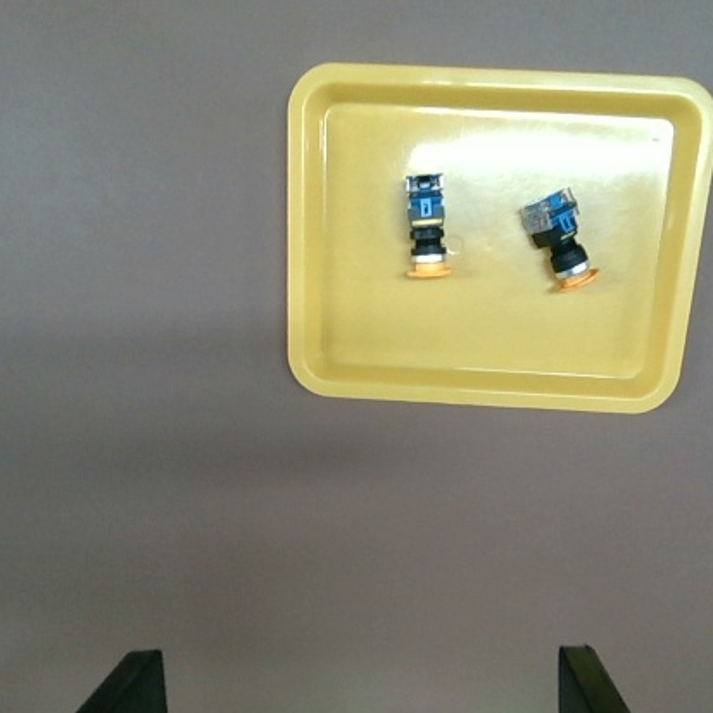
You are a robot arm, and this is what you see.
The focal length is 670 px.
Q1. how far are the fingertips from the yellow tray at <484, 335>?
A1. 448 millimeters

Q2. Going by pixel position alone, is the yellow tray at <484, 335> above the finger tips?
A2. yes

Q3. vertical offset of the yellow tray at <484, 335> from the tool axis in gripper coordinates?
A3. up: 81 millimeters

